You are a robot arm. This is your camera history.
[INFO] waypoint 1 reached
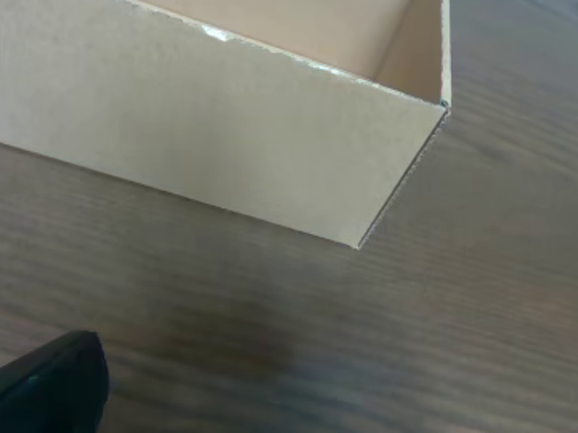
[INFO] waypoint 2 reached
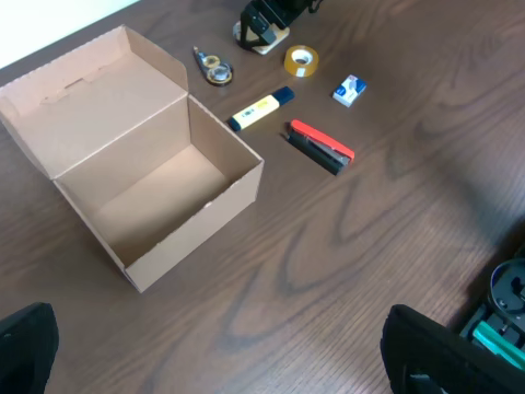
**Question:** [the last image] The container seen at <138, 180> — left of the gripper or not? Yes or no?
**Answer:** Yes

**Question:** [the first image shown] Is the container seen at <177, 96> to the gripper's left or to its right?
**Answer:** Left

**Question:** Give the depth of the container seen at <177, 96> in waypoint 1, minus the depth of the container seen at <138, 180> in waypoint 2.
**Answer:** -30.1cm

